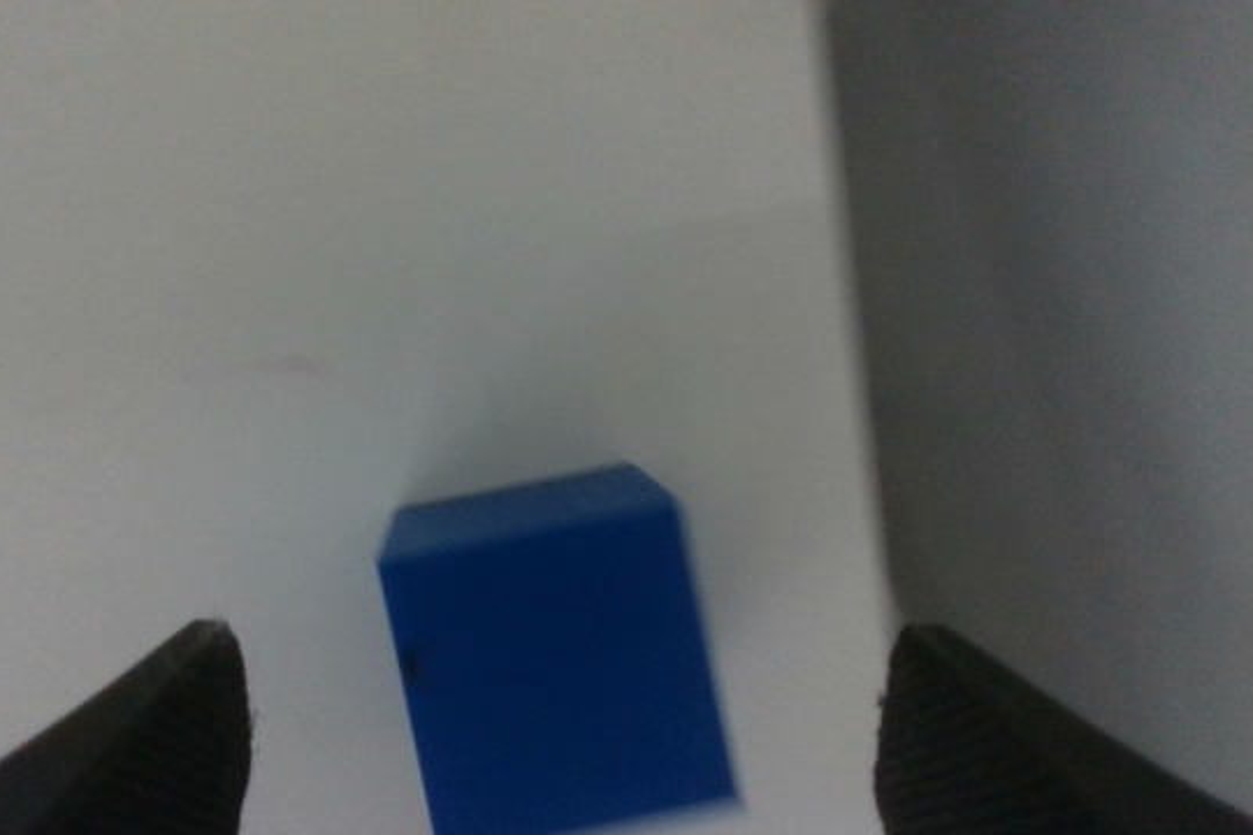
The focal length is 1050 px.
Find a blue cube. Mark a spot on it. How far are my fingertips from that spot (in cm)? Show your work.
Where the fingertips would meet: pixel (559, 705), depth ≈ 11.9 cm
Blue cube: pixel (539, 590), depth ≈ 16.1 cm
Ahead = object depth − fingertip depth = 16.1 − 11.9 = 4.2 cm
Right of the fingertips ≈ 0.0 cm
Down from the fingertips ≈ -0.6 cm
Total distance = √(ahead² + right² + down²) = √(4.2² + 0.0² + (-0.6)²) = 4.2 cm
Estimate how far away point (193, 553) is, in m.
0.21
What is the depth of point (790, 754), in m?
0.21
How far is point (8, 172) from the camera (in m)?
0.20
